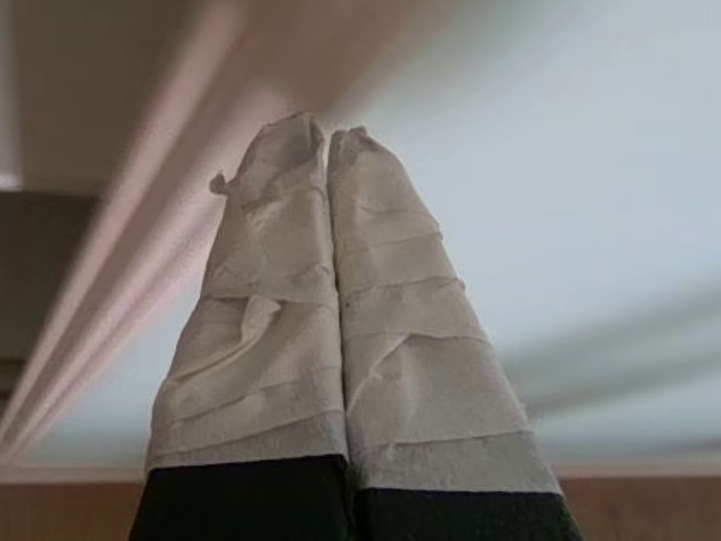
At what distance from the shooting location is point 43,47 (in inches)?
17.86

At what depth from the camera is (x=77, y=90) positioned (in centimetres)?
45.3

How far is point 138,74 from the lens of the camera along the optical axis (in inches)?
18.35

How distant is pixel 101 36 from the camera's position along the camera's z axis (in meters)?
0.467
